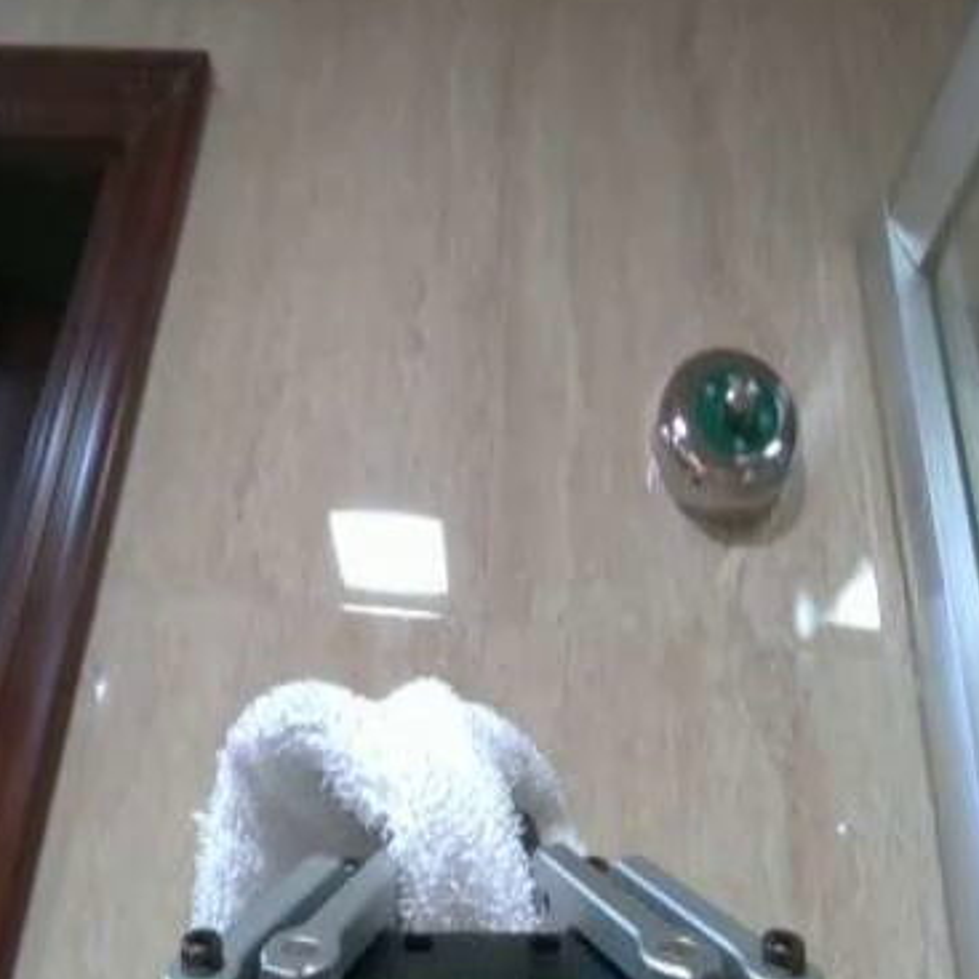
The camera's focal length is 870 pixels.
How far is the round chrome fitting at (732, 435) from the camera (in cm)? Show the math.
Real size ≈ 8.9 cm
Edge pixels: (655, 431), (796, 440)
Size in pixels = sqrt((796 - 655)^2 + (440 - 431)^2) = 141 px
Distance = focal length * real size / size in pixels = 870 * 8.9 / 141 = 54.9 cm
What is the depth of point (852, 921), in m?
0.452
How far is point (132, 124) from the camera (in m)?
0.697
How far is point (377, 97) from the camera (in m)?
0.726
